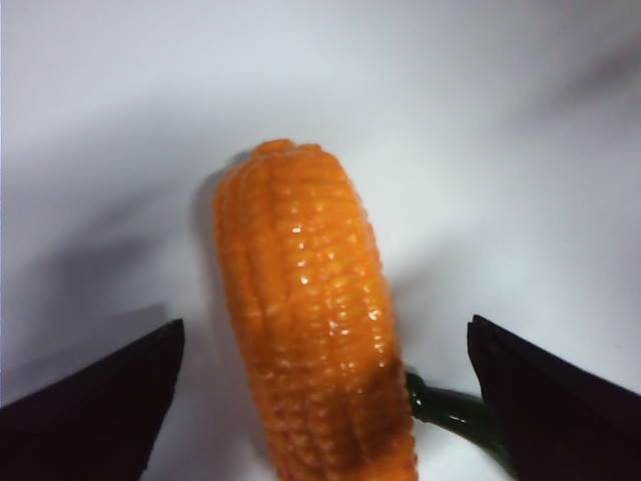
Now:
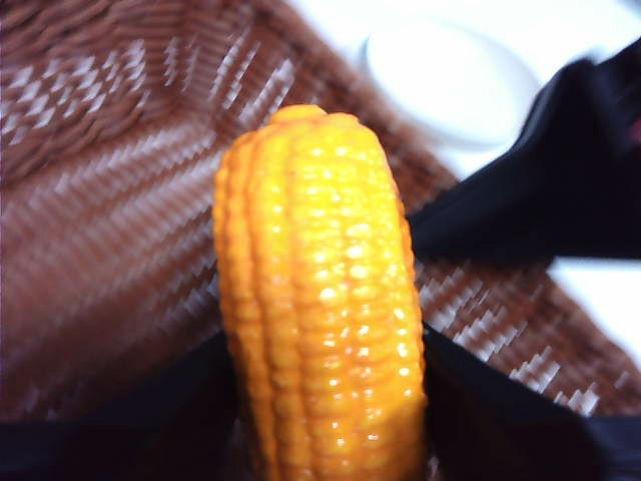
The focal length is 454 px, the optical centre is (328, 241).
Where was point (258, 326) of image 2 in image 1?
moved
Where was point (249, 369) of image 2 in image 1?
moved
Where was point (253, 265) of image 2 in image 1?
moved
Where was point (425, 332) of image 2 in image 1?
on the gripper
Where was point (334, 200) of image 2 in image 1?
moved
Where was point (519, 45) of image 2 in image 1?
out of view
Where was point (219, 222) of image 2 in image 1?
moved
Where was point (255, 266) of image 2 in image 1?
moved
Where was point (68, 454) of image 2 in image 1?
on the gripper
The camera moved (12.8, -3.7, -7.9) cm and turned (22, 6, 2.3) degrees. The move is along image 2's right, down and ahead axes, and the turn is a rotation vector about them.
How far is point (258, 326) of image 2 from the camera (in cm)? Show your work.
Match in image 1: it moved, so can't triangulate
Depth by eye: about 9.8 cm
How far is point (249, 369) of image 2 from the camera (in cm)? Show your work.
Match in image 1: it moved, so can't triangulate
Depth by eye: about 10.1 cm
